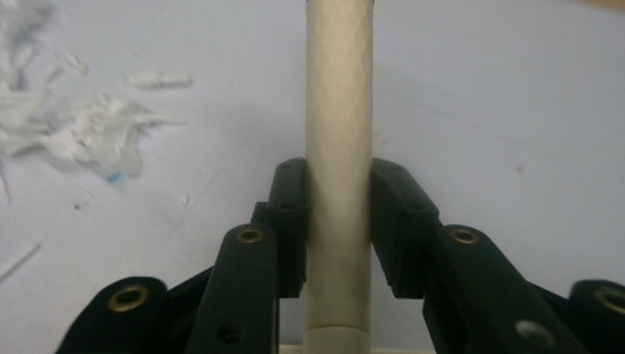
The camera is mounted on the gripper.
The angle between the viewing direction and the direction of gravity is 29 deg.
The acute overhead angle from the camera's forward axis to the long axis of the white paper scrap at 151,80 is 89 deg.
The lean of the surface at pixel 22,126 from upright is 88 deg.
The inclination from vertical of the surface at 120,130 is 90 deg.
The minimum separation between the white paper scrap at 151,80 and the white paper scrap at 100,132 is 0.011 metres.
